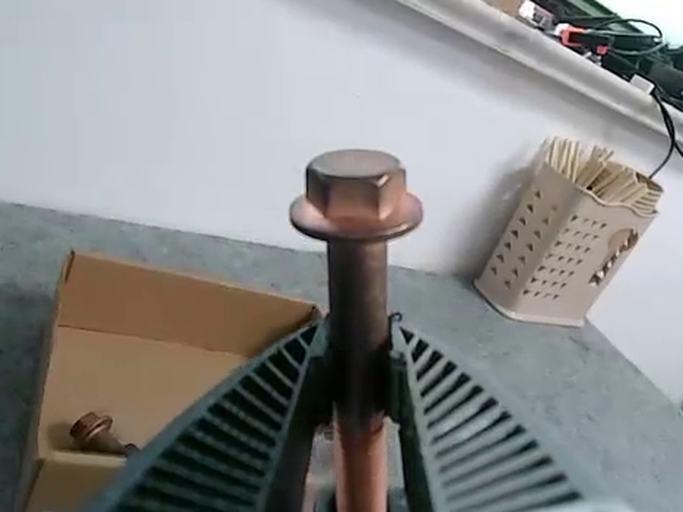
From this vantage point, how far off is the copper-coloured hex-head bolt located at (x=356, y=199)? Give it in inches. Reply in plain English.
Roughly 4 inches.
Depth-wise, point (x=403, y=75) or point (x=495, y=330): which comes first? Reply in plain English.
Point (x=403, y=75), it seems.
Order point (x=631, y=168) and point (x=261, y=139) by distance to the camera: which is closest? Reply in plain English.
It looks like point (x=261, y=139) is nearer.
Relative to point (x=571, y=477), how far back does point (x=577, y=328) sit? Give it in inches. Reply in plain English.
My estimate is 25 inches.
